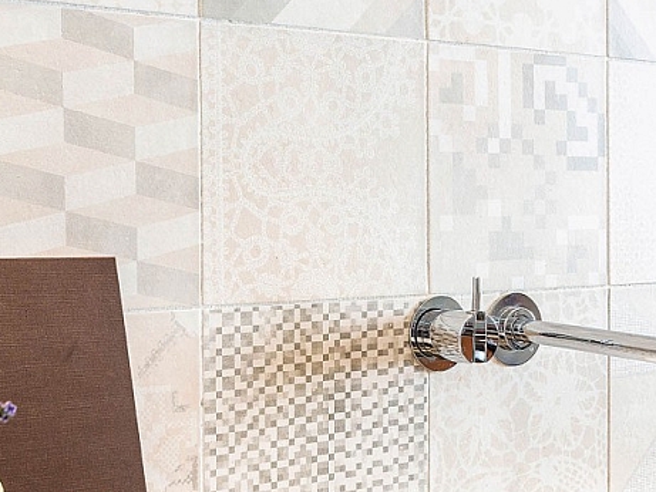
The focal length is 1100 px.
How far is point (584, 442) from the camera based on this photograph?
4.11ft

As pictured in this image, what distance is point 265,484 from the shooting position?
3.39ft

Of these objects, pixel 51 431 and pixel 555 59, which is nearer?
pixel 51 431

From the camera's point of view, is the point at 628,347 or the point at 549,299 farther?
the point at 549,299

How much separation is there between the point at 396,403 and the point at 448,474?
0.10 meters

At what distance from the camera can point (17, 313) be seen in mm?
855

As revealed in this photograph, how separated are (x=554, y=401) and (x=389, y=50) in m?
0.44

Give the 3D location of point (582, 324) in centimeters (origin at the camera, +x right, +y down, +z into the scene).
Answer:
(29, 9, 126)

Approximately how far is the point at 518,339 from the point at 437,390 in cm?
11

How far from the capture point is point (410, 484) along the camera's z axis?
1.12 metres

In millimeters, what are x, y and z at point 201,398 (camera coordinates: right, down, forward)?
(-114, 138, 994)

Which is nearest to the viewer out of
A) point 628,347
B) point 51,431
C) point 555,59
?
point 51,431

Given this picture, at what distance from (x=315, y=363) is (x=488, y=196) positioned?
0.89 feet

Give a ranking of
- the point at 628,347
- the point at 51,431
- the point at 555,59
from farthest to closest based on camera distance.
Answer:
the point at 555,59, the point at 628,347, the point at 51,431

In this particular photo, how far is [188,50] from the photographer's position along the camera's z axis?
984 mm

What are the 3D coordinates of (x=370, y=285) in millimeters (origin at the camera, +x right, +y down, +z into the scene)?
(43, 39, 1094)

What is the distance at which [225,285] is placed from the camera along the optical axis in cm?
100

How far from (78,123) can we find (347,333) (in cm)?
33

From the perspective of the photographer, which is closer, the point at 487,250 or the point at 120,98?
the point at 120,98

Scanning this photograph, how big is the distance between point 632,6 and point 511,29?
189 mm

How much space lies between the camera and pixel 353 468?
109cm

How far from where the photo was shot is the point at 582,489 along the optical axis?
1.25 m

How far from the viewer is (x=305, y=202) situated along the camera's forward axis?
1.05 m
